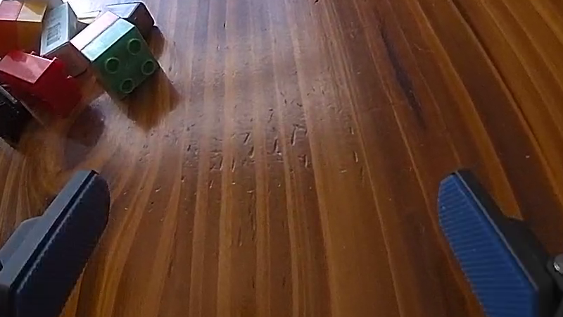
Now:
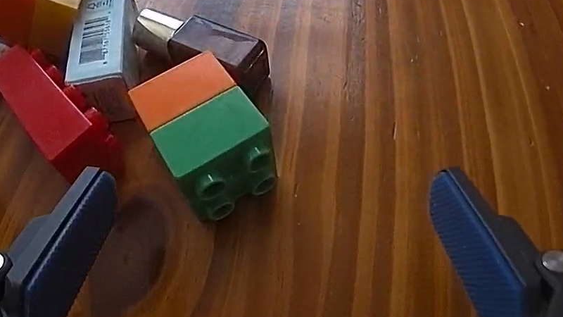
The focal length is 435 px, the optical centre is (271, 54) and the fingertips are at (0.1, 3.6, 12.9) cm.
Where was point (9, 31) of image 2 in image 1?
[5, 51]
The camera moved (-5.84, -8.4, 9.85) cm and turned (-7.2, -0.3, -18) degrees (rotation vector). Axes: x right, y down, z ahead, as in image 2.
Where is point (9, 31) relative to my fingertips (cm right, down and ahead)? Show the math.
Same point in image 1: (5, 51)
Lens distortion: too large to triangulate
Estimated depth ≈ 16.9 cm
Right of the camera ≈ -11.7 cm
Down from the camera ≈ -1.0 cm
Offset = (right, down, depth) - fingertips = (-11.7, -1.0, 16.9) - (0.1, 3.6, 12.9) = (-11.8, -4.6, 4.0) cm
Between the fingers? no
